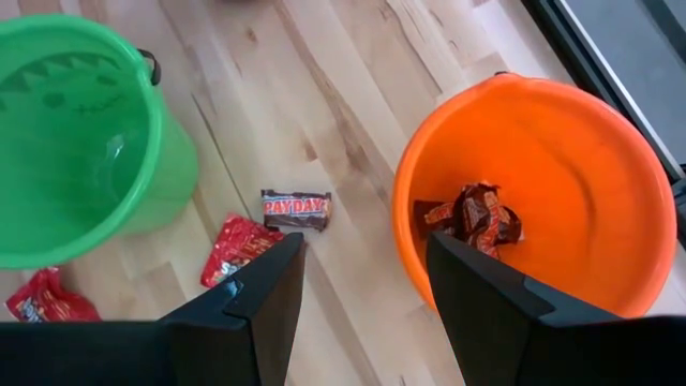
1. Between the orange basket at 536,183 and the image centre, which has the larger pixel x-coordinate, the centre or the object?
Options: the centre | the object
the object
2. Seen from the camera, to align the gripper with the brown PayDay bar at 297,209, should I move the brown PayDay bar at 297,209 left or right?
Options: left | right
right
